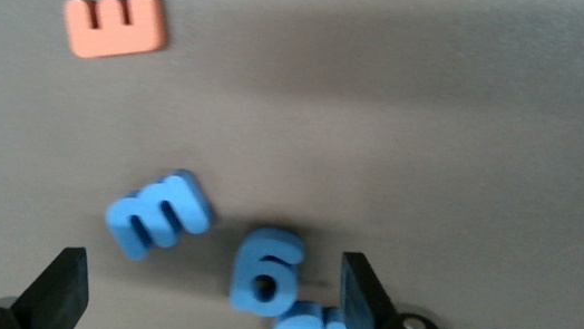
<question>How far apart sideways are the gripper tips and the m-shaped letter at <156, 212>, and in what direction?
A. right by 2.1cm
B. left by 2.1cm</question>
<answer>B. left by 2.1cm</answer>
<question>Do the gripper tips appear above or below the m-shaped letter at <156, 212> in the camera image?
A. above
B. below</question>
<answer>B. below</answer>
